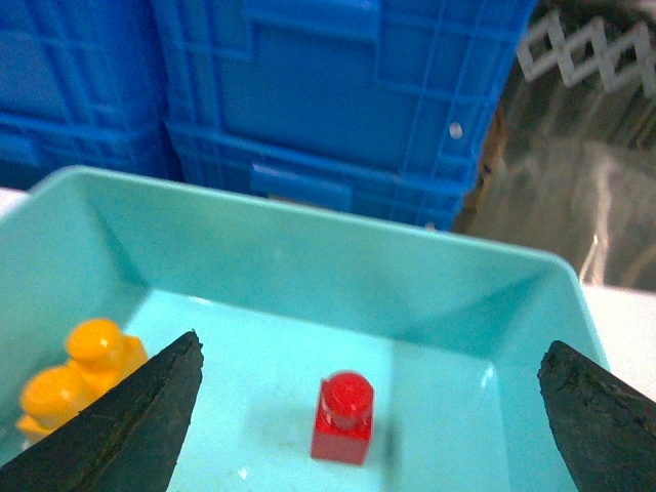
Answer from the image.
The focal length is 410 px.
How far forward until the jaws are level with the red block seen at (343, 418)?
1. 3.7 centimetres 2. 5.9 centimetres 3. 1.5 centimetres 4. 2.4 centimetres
2. 5.9 centimetres
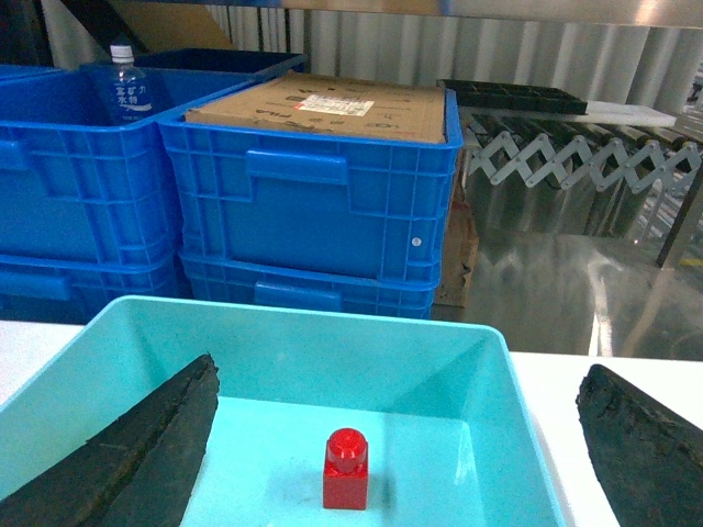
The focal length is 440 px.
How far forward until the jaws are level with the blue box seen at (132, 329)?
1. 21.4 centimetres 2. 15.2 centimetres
1. 21.4 centimetres
